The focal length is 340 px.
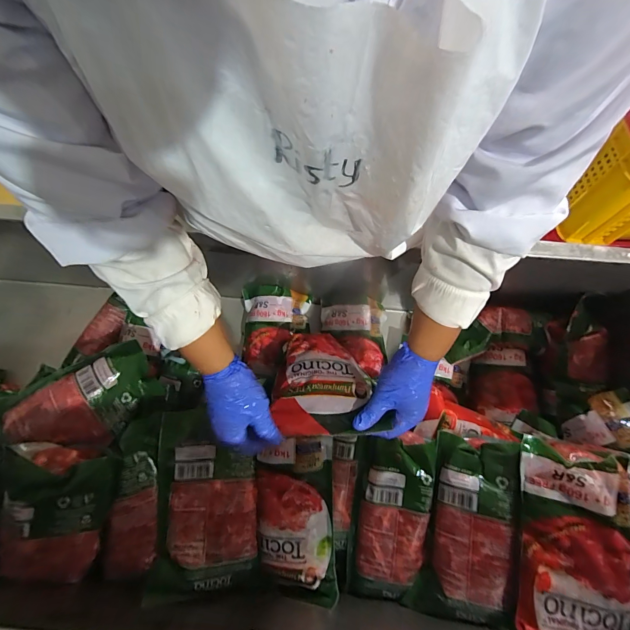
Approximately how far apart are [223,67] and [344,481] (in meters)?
0.466

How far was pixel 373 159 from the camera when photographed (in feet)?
0.656

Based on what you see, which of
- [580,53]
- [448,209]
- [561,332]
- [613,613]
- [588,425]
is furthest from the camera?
[561,332]

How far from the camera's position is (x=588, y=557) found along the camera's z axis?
1.205ft

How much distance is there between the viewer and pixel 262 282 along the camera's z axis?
63.2 centimetres

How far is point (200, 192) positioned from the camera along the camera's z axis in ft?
0.785

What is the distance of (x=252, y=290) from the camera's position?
0.640m

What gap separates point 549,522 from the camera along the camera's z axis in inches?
15.25

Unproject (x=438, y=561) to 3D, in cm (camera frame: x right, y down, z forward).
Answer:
(15.6, 31.1, 42.4)

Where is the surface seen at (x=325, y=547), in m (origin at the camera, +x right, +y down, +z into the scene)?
(0.015, 0.310, 0.448)

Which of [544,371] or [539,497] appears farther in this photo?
[544,371]

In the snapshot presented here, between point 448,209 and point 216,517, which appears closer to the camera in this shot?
point 448,209

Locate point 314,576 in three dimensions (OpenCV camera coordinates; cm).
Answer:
(0.0, 34.4, 44.1)

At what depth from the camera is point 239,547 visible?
429mm

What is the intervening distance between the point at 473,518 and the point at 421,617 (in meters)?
0.148

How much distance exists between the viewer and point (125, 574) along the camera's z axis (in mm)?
425

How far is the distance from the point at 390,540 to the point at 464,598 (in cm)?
9.8

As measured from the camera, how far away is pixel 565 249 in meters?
0.472

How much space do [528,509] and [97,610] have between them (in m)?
0.518

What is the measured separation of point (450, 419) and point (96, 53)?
1.742ft

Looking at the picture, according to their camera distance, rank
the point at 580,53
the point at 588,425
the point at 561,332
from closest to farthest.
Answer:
the point at 580,53, the point at 588,425, the point at 561,332

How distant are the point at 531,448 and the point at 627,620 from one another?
0.620 ft

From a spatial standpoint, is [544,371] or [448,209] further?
[544,371]
